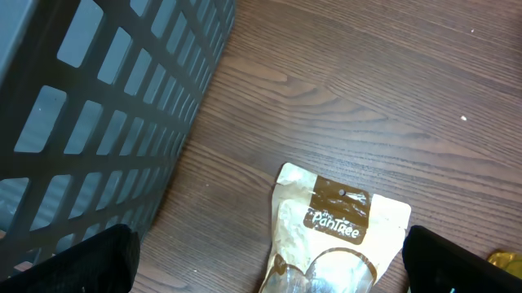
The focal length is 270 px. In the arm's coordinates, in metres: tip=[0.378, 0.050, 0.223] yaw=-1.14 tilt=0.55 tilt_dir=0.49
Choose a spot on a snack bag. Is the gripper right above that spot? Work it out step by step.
Snack bag: pixel (342, 228)
Where the gripper would land: (267, 193)
Error right in the picture ≈ 0.085 m
Error up in the picture ≈ -0.037 m
Picture right, in the arm's axes = (cos(yaw), sin(yaw)) = (cos(-1.14), sin(-1.14)) = (0.418, -0.909)
Picture up, in the arm's axes = (-sin(yaw), cos(yaw)) = (0.909, 0.418)
Move = error right × picture right + error up × picture up = 0.085 × (0.418, -0.909) + (-0.037) × (0.909, 0.418) = (0.002, -0.093) m
New position = tip + move = (0.378, 0.050) + (0.002, -0.093) = (0.380, -0.043) m
Length of the move = √(0.002² + (-0.093)²) = 0.093 m
Lined up (within 0.02 m)? 0.093 ≥ 0.02, so no
